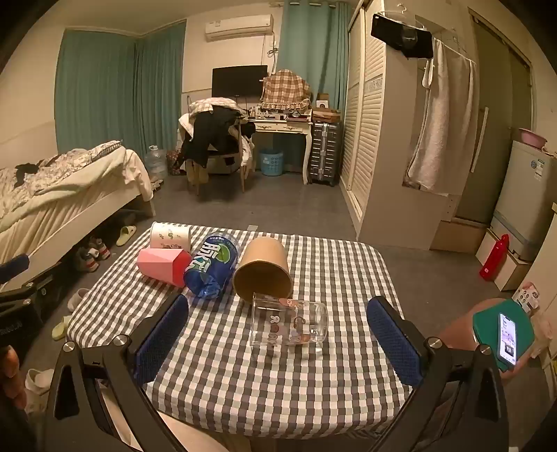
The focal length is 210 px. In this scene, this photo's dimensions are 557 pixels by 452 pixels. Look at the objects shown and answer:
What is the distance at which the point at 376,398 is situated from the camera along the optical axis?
191 millimetres

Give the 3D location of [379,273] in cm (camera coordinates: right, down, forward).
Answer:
(20.7, 8.2, 40.4)

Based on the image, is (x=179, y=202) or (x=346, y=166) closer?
(x=179, y=202)

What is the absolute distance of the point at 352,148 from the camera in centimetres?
189.1

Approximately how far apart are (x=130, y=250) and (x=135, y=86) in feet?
12.08

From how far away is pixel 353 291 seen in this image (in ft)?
1.19

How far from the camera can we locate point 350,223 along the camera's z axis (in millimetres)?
1674

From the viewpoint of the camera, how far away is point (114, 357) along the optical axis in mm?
48

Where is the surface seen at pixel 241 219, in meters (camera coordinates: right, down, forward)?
(-0.291, -0.106, 1.652)

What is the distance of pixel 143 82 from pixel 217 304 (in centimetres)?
387.5

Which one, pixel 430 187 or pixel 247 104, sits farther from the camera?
pixel 247 104

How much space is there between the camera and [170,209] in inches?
68.82

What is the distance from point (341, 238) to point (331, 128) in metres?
1.28

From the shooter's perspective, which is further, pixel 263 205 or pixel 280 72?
pixel 280 72

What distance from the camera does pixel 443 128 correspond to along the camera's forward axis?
2.764 ft

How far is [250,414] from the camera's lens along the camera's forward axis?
17.9 centimetres

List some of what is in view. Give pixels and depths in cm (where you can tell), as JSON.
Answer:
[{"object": "white cup", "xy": [171, 236], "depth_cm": 39.1}, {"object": "blue bottle", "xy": [212, 266], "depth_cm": 31.4}, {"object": "pink cup", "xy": [164, 266], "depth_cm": 31.9}, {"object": "clear glass cup", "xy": [289, 323]}, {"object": "green case", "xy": [486, 325]}, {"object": "brown paper cup", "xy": [263, 269], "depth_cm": 35.4}]

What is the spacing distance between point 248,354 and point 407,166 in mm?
1291
